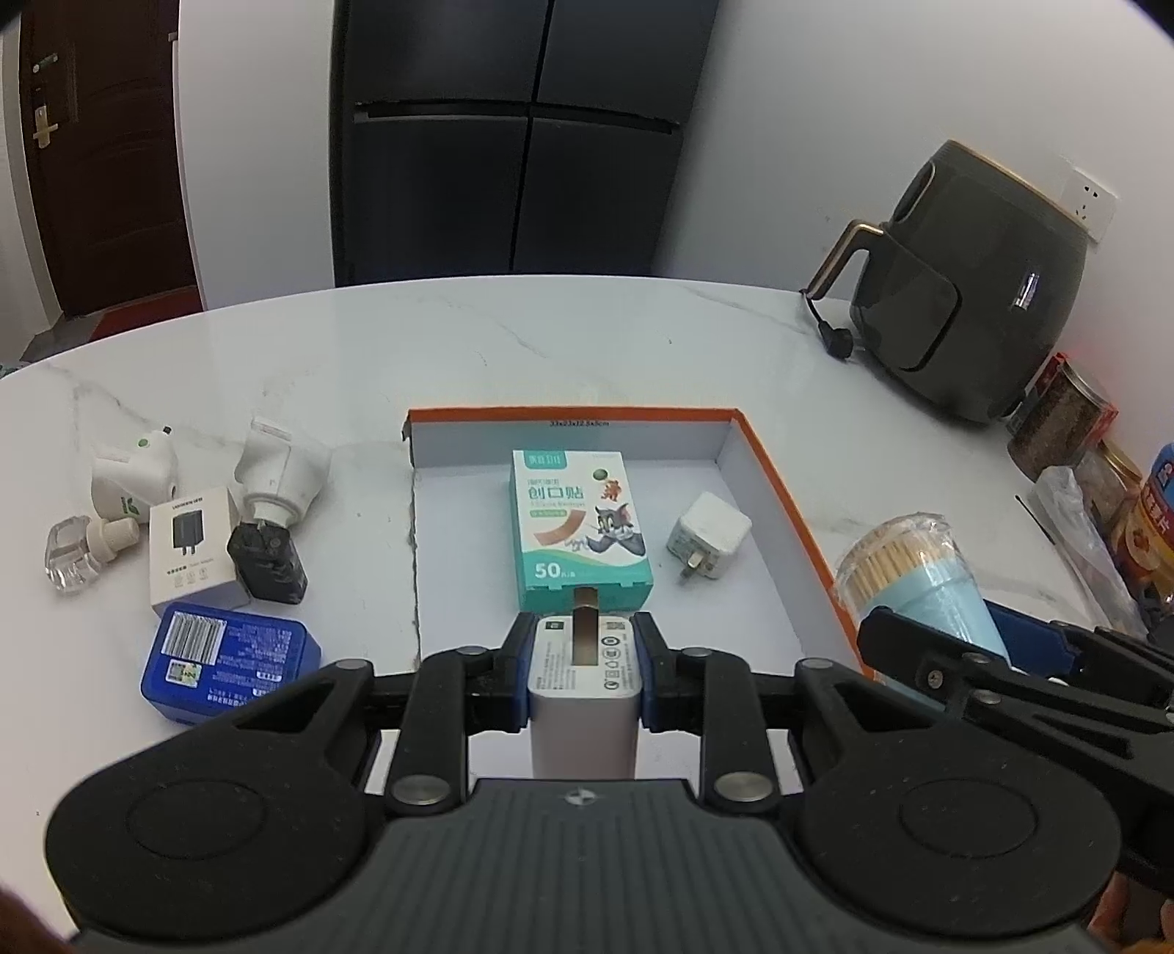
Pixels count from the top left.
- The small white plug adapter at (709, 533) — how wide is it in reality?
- It's about 4.1 centimetres across.
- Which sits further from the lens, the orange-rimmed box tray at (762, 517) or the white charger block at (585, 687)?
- The orange-rimmed box tray, it's more distant.
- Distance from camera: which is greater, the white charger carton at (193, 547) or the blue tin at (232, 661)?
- Farther: the white charger carton
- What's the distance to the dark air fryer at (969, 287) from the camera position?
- Estimated at 44.5 centimetres.
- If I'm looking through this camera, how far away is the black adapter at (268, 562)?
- That's 24.8 centimetres.
